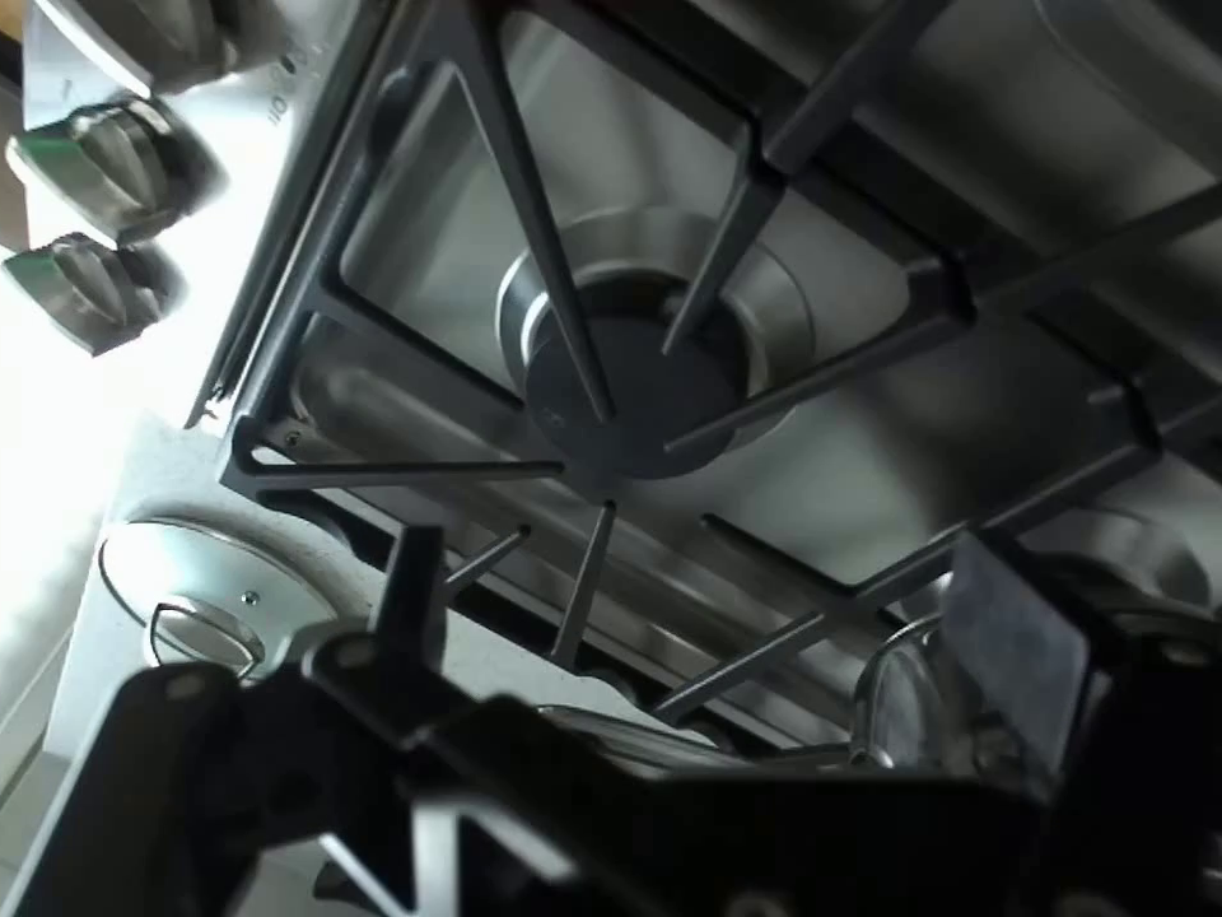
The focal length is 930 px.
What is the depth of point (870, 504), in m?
0.440
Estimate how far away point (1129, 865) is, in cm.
7.4
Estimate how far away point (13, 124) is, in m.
1.462
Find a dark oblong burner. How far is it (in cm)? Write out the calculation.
Pixel: (677, 390)
Edges: (613, 473), (658, 276)
Size in the image = sqrt((658 - 613)^2 + (473 - 276)^2) = 202 px
Actual size ≈ 8.2 cm
Distance from the camera = focal length * actual size / size in the image = 930 * 8.2 / 202 = 37.8 cm
